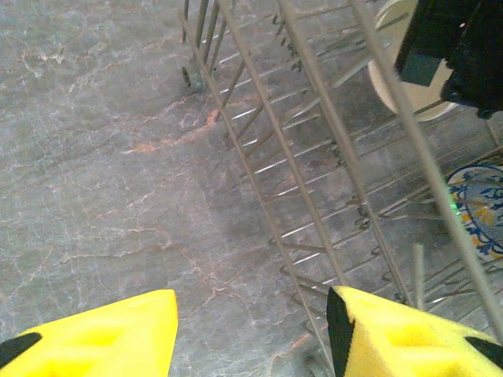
Would the blue-patterned bowl @ (475, 184) mostly fit inside a crop of the image's left half? No.
Would a gripper entering from the left border of the photo reach the blue-patterned bowl @ (475, 184) sooner than one entering from the right border? No.
Which side of the image, left or right, is nearer to the rack @ (348, 182)? Right.
Would a small pan to the right move the rack @ (348, 182) closer to the edge of the picture? No.
